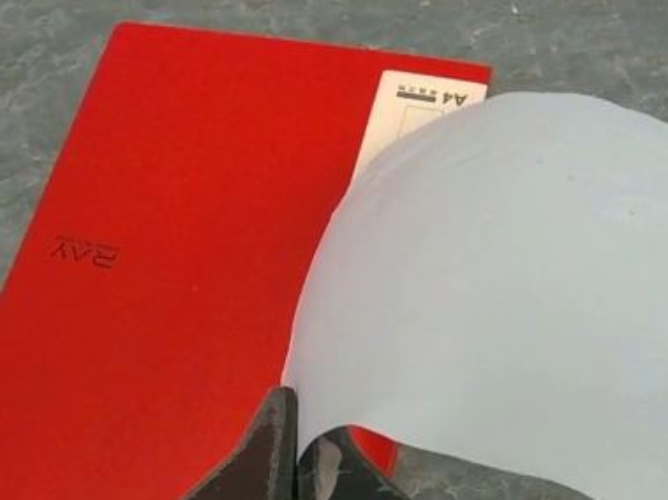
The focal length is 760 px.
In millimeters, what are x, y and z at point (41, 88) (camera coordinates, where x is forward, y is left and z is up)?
(474, 181, 99)

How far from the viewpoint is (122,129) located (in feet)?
1.479

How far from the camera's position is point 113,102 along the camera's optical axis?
46.0cm

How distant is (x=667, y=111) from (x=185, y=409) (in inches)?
12.23

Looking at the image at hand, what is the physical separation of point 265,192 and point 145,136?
3.32 inches

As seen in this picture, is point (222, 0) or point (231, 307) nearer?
point (231, 307)

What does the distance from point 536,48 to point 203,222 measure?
220 mm

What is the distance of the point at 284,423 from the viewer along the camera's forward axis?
0.118 meters

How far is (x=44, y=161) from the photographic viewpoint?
0.453 m

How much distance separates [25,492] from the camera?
37.0 cm

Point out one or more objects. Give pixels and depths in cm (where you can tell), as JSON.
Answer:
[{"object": "sheet", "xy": [642, 326]}, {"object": "folder", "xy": [148, 291], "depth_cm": 40.5}]

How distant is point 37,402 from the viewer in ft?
1.275

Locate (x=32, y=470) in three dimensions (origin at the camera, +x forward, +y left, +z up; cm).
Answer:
(37.4, 15.3, -11.2)

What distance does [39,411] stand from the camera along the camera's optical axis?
38.6 cm

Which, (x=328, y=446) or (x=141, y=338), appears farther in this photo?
(x=141, y=338)

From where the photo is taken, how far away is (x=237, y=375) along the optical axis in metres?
0.379

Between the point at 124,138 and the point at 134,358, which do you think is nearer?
the point at 134,358

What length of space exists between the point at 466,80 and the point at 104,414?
0.863 ft
